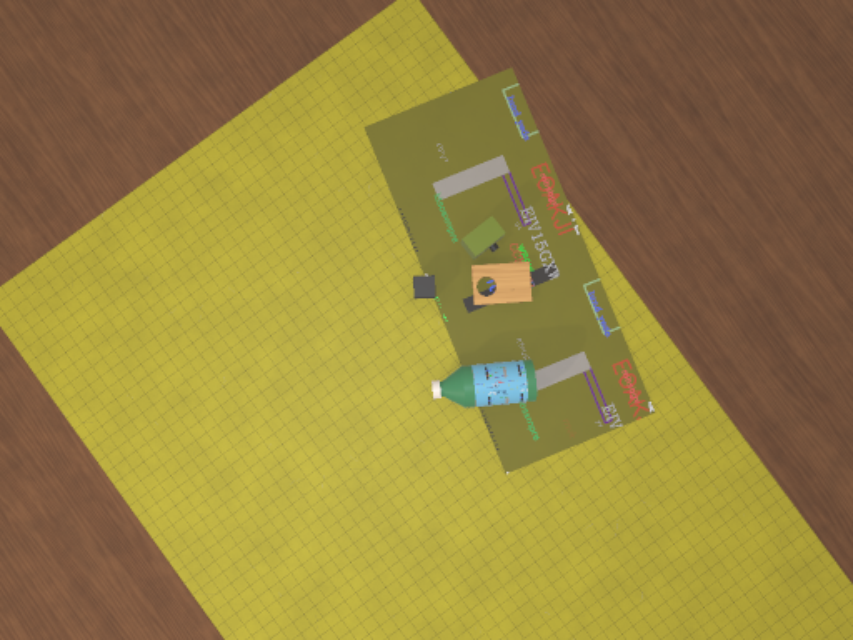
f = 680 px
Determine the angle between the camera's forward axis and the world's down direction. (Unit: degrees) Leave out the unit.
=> 2
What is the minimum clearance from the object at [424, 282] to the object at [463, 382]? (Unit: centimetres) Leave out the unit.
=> 12.3
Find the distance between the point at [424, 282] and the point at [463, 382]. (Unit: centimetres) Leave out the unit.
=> 18.0
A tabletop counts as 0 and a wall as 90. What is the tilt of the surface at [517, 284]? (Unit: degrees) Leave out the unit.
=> 1
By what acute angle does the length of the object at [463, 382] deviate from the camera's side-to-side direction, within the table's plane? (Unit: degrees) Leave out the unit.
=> 5
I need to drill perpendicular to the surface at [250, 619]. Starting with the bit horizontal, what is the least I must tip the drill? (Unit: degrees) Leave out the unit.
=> 90
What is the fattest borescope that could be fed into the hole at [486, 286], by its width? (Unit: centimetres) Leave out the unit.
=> 3.4
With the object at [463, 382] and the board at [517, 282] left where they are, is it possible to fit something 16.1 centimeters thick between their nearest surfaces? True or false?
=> False
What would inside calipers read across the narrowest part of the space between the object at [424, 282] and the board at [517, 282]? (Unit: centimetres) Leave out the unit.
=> 6.4
